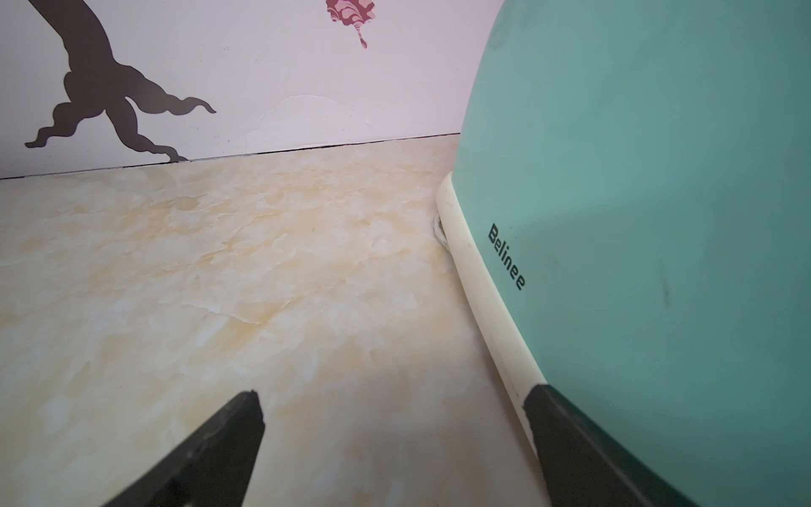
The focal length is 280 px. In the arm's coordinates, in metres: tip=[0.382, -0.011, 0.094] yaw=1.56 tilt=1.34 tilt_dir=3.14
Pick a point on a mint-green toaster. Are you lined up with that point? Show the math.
Mint-green toaster: pixel (657, 197)
Spot straight below the gripper: (402, 481)
Error right in the image: about 0.084 m
Error up in the image: about 0.036 m
Image right, in the arm's axes = (cos(yaw), sin(yaw)) = (cos(1.56), sin(1.56)) = (0.011, 1.000)
Image up, in the arm's axes = (-sin(yaw), cos(yaw)) = (-1.000, 0.011)
Move = error right * image right + error up * image up = 0.084 * (0.011, 1.000) + 0.036 * (-1.000, 0.011) = (-0.035, 0.084) m
New position = tip + move = (0.382, -0.011) + (-0.035, 0.084) = (0.347, 0.073) m
Distance to move = sqrt((-0.035)^2 + 0.084^2) = 0.091 m
Lined up (within 0.02 m)? 0.091 >= 0.02, so no
